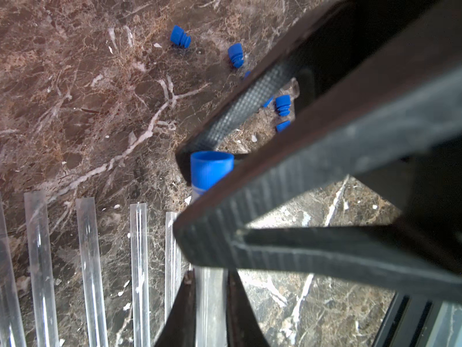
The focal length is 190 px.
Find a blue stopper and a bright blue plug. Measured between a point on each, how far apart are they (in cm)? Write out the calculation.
Blue stopper: pixel (235, 49), depth ≈ 22.5 cm
Bright blue plug: pixel (180, 38), depth ≈ 21.0 cm
Difference in the image plane ≈ 6.3 cm
Depth difference = 22.5 − 21.0 = 1.5 cm
Total distance = √(difference in the image plane² + depth difference²) = √(6.3² + 1.5²) = 6.5 cm
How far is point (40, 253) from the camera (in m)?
0.18
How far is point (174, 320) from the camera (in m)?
0.07
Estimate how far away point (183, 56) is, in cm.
22.0
